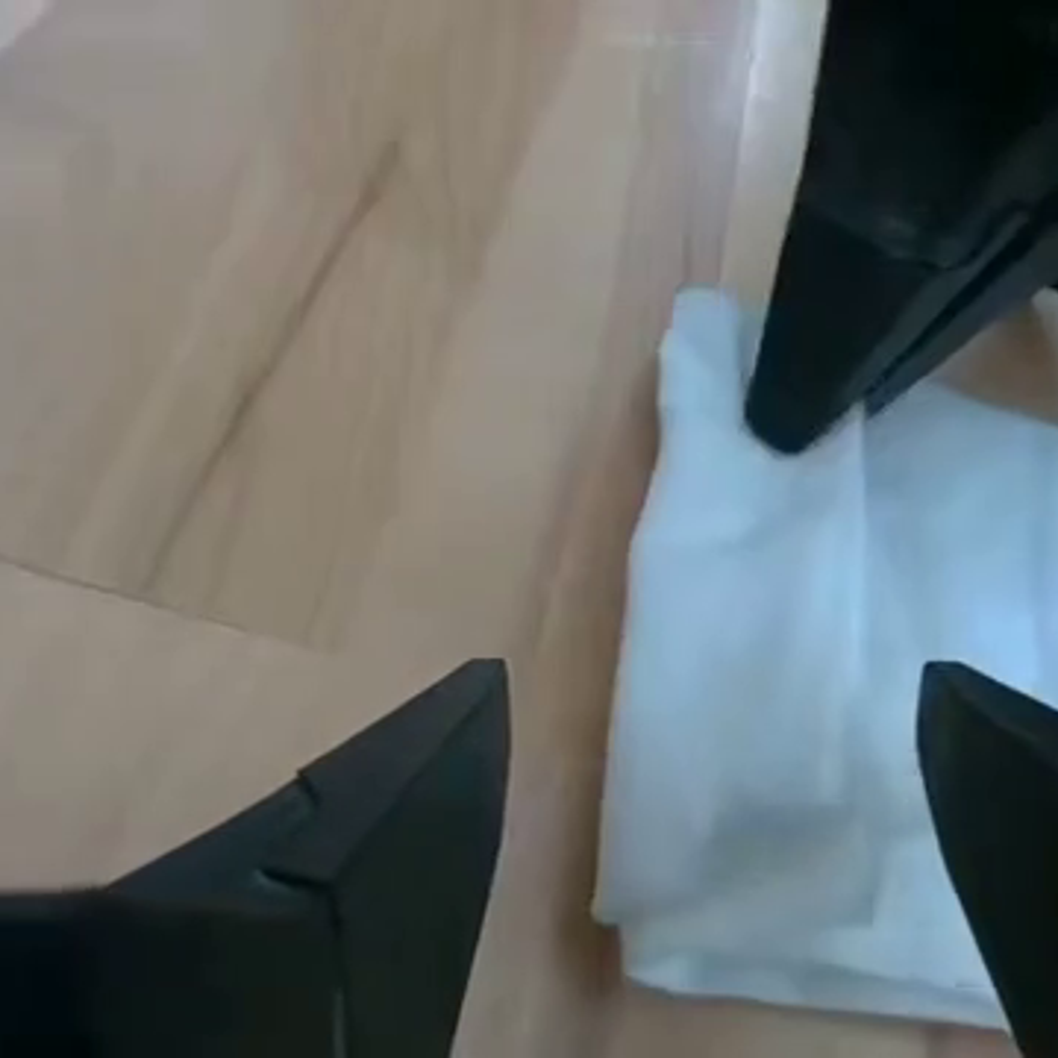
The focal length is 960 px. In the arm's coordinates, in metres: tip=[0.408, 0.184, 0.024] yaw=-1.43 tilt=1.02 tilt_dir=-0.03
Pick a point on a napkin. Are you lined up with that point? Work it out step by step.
Napkin: at (803, 794)
Going straight down, the gripper lands at: (651, 783)
Error right in the picture ≈ 0.023 m
Error up in the picture ≈ 0.001 m
Picture right, in the arm's axes = (cos(yaw), sin(yaw)) = (cos(-1.43), sin(-1.43)) = (0.140, -0.990)
Picture up, in the arm's axes = (-sin(yaw), cos(yaw)) = (0.990, 0.140)
Move = error right × picture right + error up × picture up = 0.023 × (0.140, -0.990) + 0.001 × (0.990, 0.140) = (0.004, -0.023) m
New position = tip + move = (0.408, 0.184) + (0.004, -0.023) = (0.412, 0.161) m
Length of the move = √(0.004² + (-0.023)²) = 0.023 m
Lined up (within 0.02 m)? 0.023 ≥ 0.02, so no
